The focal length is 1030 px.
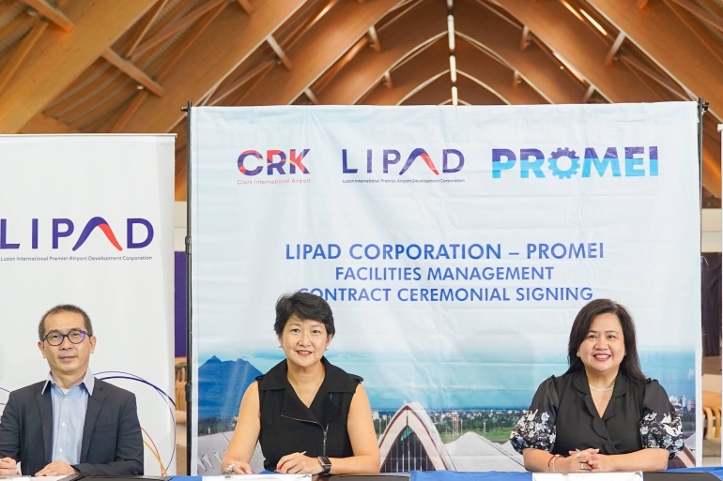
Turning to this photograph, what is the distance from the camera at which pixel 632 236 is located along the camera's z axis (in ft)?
13.0

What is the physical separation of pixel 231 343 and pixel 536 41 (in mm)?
19681

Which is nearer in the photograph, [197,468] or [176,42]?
[197,468]

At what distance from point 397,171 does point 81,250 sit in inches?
51.0

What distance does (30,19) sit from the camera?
42.0ft

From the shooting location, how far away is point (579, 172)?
4022 millimetres

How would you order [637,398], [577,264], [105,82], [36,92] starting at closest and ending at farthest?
[637,398], [577,264], [36,92], [105,82]

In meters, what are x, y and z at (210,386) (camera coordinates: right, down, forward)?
(-0.60, 0.59, 4.15)

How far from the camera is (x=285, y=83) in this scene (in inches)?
773

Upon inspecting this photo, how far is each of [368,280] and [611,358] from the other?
1477mm

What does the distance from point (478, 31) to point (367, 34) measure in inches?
102

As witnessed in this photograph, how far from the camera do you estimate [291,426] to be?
119 inches

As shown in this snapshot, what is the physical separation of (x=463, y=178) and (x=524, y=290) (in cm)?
51

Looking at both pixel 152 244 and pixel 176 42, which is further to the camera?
pixel 176 42

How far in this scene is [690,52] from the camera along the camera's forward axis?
15.5 meters

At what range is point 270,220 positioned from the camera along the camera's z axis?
415 centimetres

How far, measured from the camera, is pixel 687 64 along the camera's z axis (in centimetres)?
1548

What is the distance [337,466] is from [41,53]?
1100cm

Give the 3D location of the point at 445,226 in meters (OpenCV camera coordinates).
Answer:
(0.34, -0.05, 4.08)

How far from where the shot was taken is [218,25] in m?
16.1

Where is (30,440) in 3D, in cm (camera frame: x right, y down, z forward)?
(-96, 59, 308)

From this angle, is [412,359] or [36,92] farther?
[36,92]

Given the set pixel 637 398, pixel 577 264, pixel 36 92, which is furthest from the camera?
pixel 36 92
